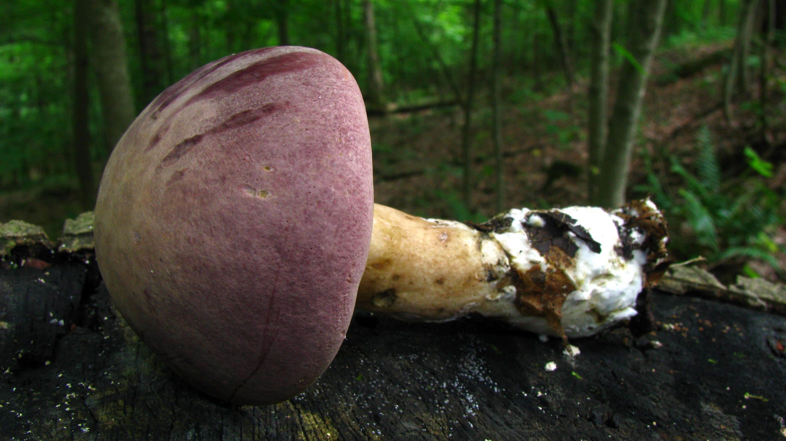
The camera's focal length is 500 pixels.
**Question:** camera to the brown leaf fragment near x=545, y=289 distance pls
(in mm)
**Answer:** I'd say 143 millimeters.

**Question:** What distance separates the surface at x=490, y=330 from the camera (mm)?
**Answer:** Roughly 157 millimeters.

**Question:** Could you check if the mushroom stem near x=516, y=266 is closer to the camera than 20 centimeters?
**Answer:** Yes.

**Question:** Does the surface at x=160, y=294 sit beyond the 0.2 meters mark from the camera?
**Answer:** No.

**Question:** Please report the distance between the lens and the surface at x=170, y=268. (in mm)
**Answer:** The depth is 98 millimeters.

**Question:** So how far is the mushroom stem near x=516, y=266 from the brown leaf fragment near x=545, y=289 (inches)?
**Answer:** Roughly 0.4 inches in a straight line.

